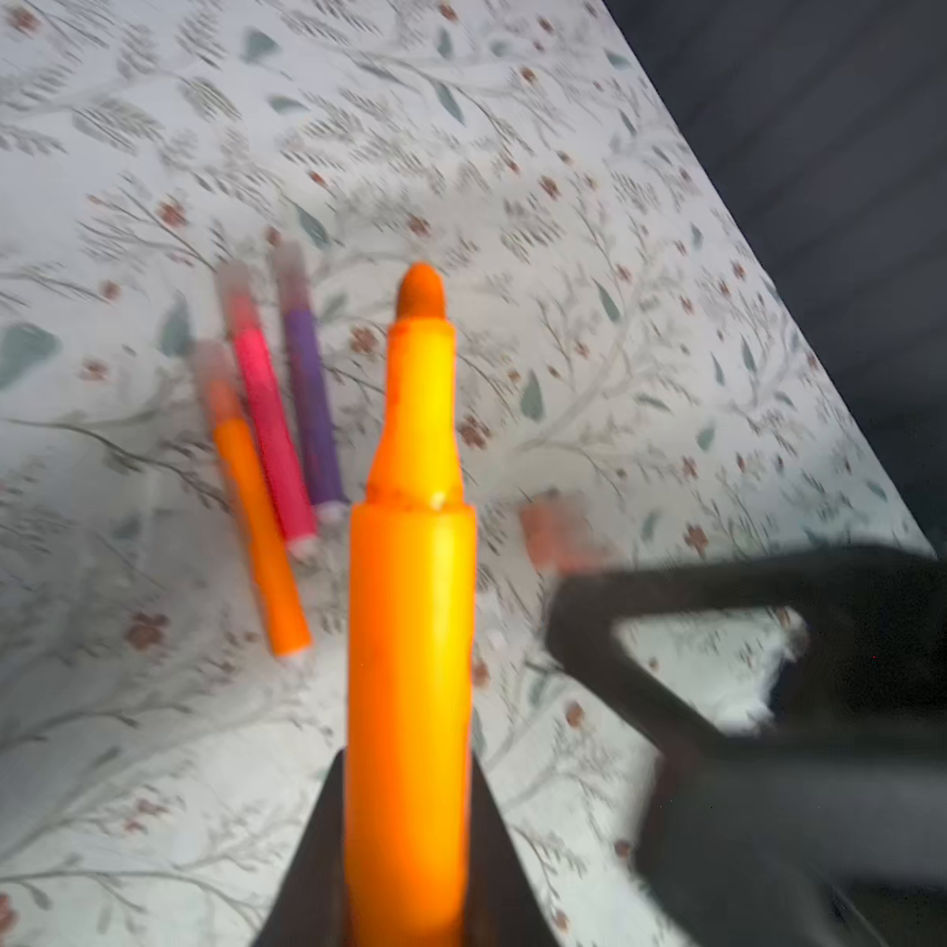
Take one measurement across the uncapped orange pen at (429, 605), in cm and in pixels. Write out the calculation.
Real size ≈ 1.4 cm
Opposite edges: (349, 604), (475, 606)
Size in the image = √((475 − 349)² + (606 − 604)²) = 126 px
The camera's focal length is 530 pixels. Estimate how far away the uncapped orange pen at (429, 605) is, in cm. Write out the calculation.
Distance from the camera = focal length × real size ÷ size in the image = 530 × 1.4 ÷ 126 = 5.9 cm
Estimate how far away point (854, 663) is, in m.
0.109
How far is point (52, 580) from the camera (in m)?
0.193
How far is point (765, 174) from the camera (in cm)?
50.3
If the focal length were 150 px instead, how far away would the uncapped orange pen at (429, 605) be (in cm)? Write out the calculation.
Distance from the camera = focal length × real size ÷ size in the image = 150 × 1.4 ÷ 126 = 1.7 cm
